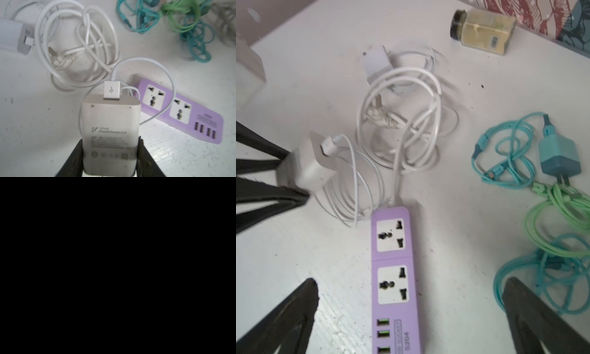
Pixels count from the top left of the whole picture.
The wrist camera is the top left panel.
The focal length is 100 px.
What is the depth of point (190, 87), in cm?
21.5
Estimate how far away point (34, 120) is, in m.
0.17
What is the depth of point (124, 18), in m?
0.22
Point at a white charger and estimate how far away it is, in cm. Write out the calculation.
Location: (110, 122)
Endpoints: (81, 132), (138, 137)
Size in pixels = √((138 − 81)² + (137 − 132)²) = 57 px
True size ≈ 4.3 cm
Distance = focal length × true size / size in pixels = 100 × 4.3 / 57 = 7.5 cm
